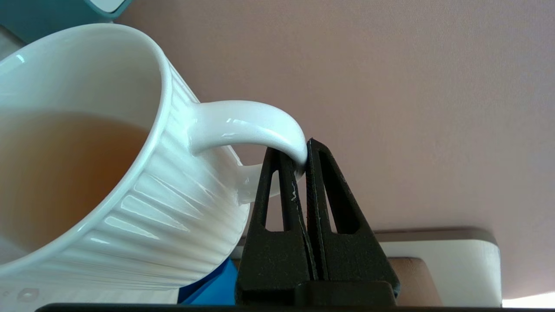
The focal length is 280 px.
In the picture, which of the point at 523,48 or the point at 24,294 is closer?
the point at 24,294

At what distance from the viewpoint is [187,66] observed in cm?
35.5

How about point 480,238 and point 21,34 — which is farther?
point 480,238

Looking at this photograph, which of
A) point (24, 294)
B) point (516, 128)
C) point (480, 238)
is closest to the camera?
point (24, 294)

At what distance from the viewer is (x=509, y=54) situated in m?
0.298

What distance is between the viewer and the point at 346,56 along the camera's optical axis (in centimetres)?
32.2

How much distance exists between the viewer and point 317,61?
0.331 meters

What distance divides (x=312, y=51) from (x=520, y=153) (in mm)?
307

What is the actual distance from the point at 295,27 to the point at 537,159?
0.360 metres

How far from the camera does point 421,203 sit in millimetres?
452

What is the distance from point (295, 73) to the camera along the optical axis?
34.4 cm

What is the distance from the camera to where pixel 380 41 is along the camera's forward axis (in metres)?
0.308

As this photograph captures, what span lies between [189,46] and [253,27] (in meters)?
0.083

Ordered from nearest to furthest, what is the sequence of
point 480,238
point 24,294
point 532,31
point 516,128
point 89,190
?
point 89,190, point 24,294, point 532,31, point 516,128, point 480,238

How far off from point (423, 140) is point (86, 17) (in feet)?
1.268

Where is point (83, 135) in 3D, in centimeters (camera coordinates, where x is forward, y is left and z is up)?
(13.3, 9.3, 1.0)

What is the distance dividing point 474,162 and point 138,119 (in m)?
0.428

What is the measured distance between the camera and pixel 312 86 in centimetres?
35.1

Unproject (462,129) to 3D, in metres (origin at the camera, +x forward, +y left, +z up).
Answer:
(0.360, -0.240, 0.035)

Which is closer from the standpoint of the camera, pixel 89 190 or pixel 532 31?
pixel 89 190

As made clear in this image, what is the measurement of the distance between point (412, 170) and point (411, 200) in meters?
0.068

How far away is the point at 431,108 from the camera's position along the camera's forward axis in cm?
34.7

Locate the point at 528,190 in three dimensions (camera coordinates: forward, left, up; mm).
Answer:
(401, -363, -49)
